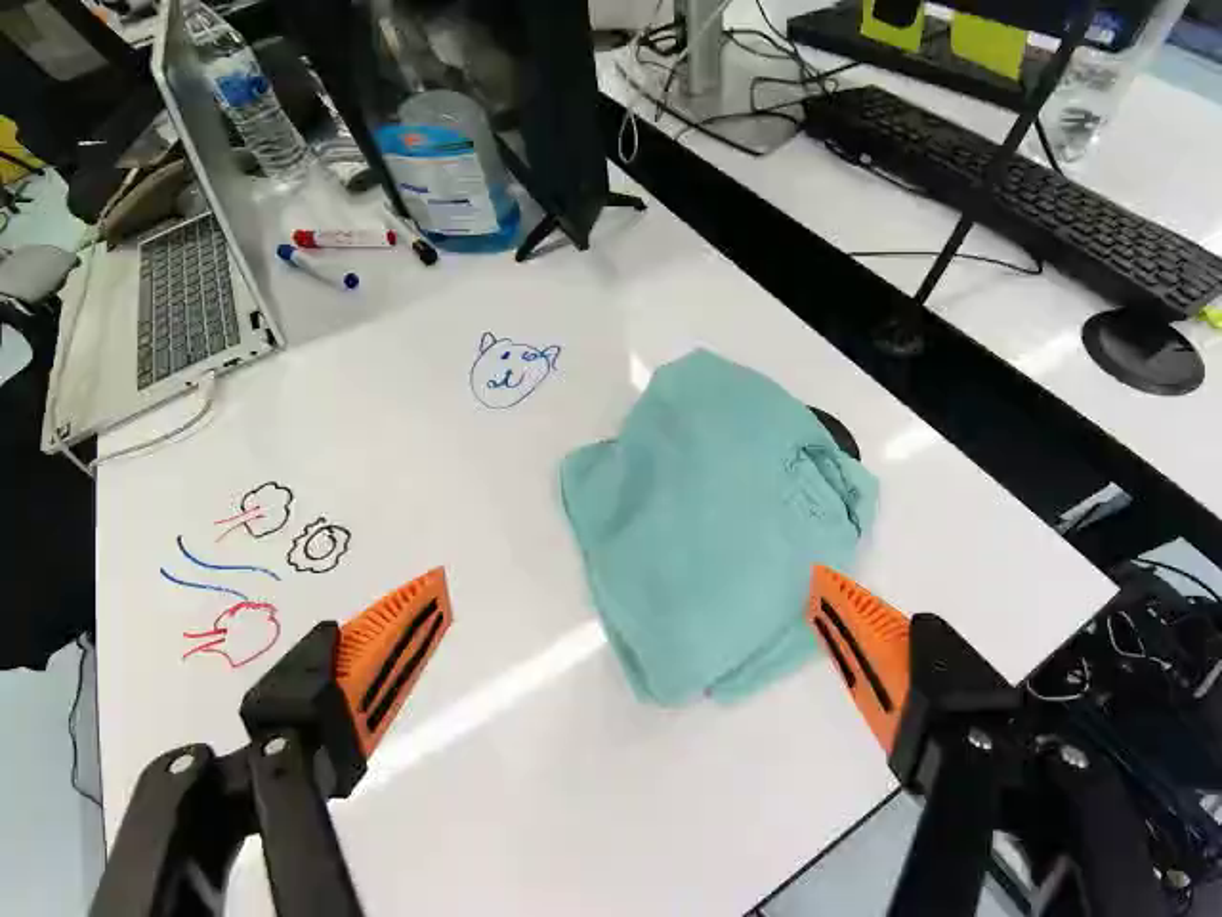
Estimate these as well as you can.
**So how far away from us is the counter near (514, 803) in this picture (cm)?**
~25.0 centimetres

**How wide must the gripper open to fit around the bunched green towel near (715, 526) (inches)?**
~7.9 inches

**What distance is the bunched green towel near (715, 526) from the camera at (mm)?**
~283 millimetres

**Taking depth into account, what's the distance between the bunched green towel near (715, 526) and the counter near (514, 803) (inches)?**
~7.6 inches

